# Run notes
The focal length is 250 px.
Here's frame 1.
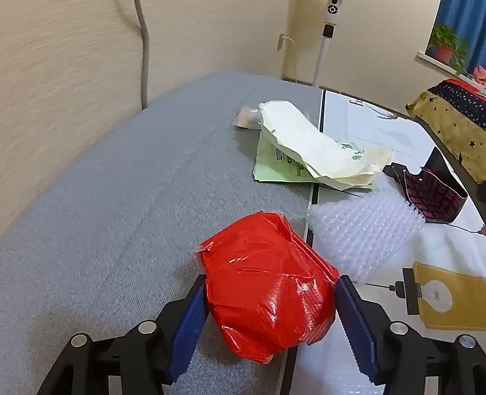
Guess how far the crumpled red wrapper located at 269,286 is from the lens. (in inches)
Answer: 4.1 inches
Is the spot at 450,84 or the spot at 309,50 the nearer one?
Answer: the spot at 450,84
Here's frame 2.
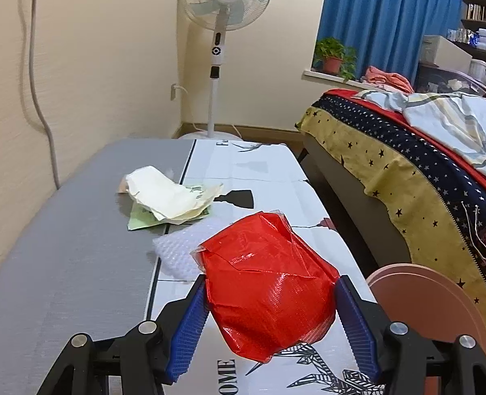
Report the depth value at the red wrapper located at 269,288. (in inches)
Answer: 4.1 inches
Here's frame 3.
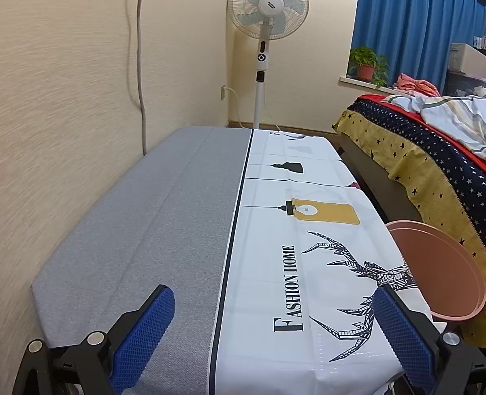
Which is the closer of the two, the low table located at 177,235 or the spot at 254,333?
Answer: the spot at 254,333
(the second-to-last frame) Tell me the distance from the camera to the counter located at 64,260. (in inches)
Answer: 9.8 inches
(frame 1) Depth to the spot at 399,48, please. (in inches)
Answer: 40.7 inches
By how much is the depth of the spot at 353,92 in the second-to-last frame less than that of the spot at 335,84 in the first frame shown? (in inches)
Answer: 15.4 inches
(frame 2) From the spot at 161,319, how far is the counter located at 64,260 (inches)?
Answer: 10.3 inches
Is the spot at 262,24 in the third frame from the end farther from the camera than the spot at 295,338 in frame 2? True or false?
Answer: true
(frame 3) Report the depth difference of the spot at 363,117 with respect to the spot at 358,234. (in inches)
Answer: 26.5 inches
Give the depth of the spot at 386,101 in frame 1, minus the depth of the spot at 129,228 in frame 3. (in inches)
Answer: 36.8 inches
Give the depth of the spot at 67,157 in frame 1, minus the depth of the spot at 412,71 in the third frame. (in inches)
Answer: -63.4 inches
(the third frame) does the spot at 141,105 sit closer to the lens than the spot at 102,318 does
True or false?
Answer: false
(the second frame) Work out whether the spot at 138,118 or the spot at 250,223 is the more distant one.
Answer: the spot at 138,118
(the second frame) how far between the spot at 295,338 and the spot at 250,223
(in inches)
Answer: 2.6 inches
